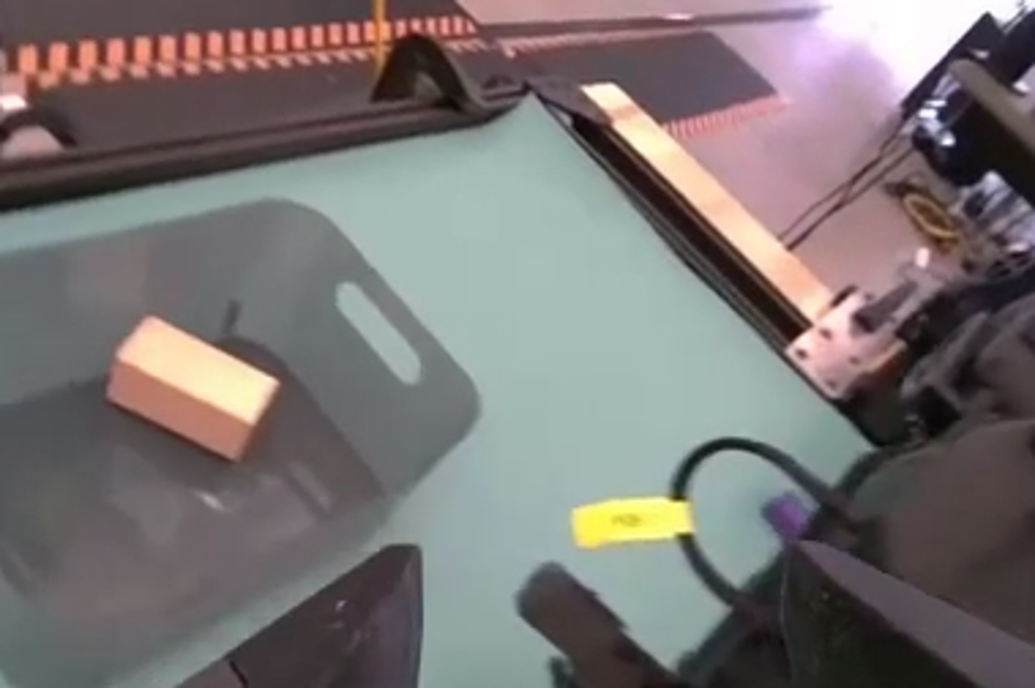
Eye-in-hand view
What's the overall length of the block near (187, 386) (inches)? 2.5 inches
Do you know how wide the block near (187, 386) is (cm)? 4.1 centimeters
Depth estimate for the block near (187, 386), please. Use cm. 37.0 centimeters
